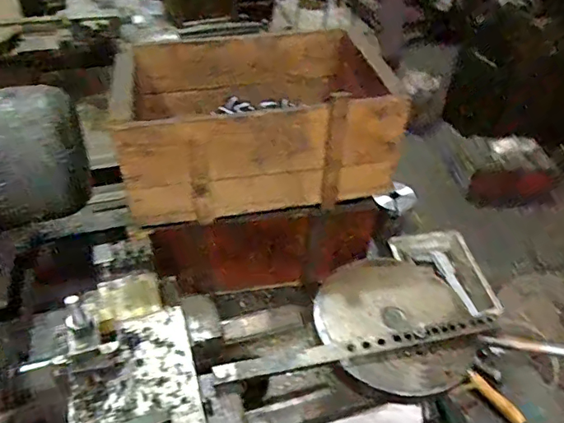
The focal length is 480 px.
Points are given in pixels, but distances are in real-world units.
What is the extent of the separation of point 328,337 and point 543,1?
2.024 m

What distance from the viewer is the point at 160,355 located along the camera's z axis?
0.474 metres

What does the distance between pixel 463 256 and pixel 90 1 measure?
3.372 feet

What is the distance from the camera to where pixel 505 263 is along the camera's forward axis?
195.0cm

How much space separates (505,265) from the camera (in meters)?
1.954

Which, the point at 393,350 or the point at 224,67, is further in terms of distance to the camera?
the point at 224,67

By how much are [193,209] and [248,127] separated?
141 mm

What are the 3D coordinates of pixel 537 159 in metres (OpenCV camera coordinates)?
(1.118, -0.229, 2.121)

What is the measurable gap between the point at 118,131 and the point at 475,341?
18.63 inches

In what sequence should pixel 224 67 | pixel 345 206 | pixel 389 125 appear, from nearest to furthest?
pixel 389 125, pixel 345 206, pixel 224 67

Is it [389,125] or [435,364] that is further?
[389,125]

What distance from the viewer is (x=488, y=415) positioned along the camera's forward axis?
641 mm

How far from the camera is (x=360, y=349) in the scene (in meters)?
0.540

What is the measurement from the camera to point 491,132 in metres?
2.463

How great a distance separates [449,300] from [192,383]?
0.338m

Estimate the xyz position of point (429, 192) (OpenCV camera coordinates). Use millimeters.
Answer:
(652, -86, 2142)

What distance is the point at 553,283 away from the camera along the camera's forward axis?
173.3cm

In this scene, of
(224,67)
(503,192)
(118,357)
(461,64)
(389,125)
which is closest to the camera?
(118,357)

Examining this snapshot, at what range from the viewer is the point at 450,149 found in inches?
93.12

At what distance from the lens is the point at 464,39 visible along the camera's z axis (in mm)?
2351

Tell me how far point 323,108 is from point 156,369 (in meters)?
0.344

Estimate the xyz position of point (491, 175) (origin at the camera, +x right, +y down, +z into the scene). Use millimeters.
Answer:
(902, -154, 2081)
